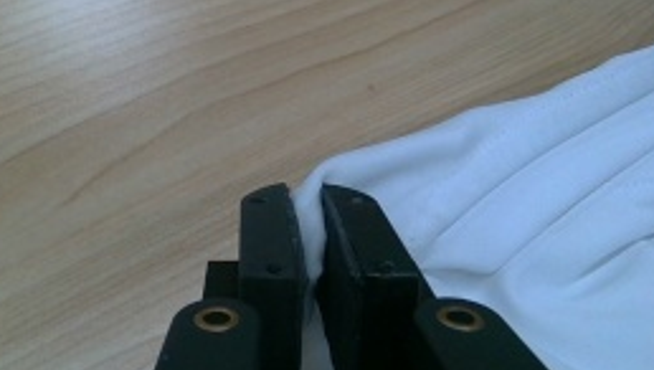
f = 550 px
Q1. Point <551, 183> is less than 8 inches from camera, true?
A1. Yes

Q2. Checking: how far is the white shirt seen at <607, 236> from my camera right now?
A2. It's about 12.8 centimeters away.

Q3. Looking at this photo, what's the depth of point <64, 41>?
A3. 16.7 centimeters or so.

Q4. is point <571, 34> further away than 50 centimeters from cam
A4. No

